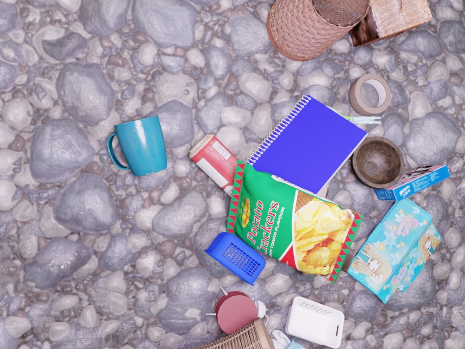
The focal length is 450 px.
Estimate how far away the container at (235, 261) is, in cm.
91.9
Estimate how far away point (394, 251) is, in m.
1.023
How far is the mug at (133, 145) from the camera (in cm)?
86.6
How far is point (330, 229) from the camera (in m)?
0.939
